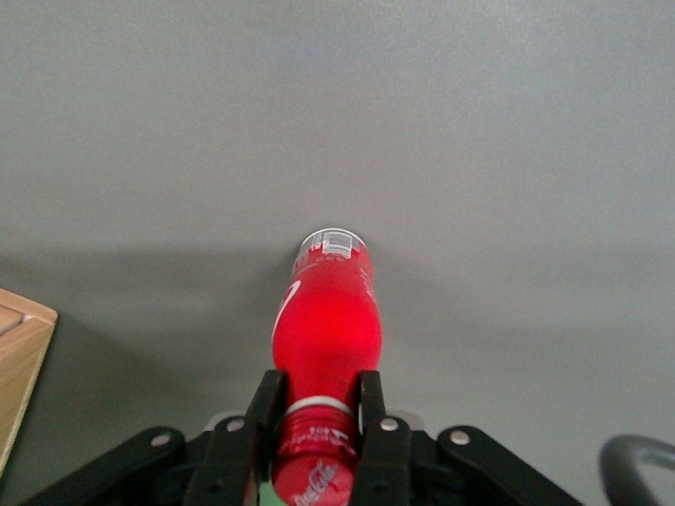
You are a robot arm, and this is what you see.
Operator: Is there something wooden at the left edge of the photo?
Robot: Yes, there is.
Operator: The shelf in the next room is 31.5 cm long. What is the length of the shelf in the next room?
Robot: 31.5 cm
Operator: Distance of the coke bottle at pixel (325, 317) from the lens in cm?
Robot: 16.5
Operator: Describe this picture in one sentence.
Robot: A black two-fingered gripper is around the neck of a red bottle in front of a plain grey surface, with the corner of a wooden object at the left edge.
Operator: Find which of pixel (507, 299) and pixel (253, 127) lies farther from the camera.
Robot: pixel (507, 299)
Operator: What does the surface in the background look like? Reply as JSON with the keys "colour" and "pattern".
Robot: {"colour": "grey", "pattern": "plain"}
